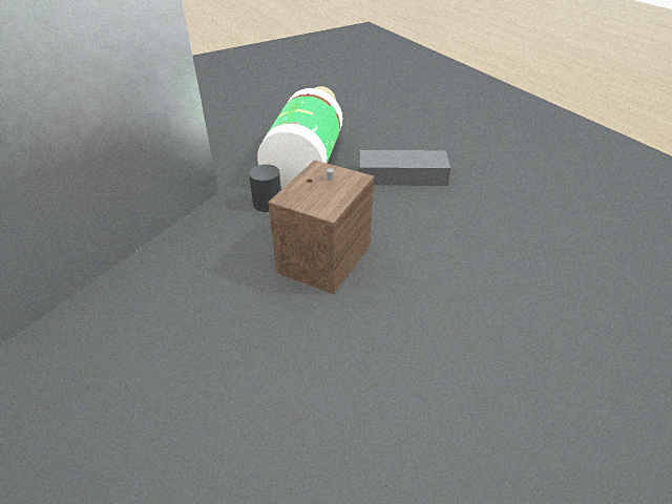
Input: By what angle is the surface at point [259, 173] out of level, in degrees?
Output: 1
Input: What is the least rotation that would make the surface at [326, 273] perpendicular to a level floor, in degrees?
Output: 0
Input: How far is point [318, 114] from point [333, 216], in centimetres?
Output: 16.5
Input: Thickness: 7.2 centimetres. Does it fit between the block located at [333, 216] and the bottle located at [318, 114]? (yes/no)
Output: no
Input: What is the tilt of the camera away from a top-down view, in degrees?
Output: 49
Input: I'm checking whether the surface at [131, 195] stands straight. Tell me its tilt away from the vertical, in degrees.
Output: 0
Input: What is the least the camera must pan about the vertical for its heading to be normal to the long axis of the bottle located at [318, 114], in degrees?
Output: 79
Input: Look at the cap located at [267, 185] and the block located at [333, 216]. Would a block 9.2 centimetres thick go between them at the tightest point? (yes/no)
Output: no
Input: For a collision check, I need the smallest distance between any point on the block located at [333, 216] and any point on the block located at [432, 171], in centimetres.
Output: 7.3
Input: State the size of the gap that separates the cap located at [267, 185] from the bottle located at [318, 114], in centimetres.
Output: 0.9
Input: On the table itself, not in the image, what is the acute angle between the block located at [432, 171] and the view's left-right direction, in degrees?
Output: 1
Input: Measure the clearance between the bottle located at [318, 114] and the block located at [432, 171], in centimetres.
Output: 2.4
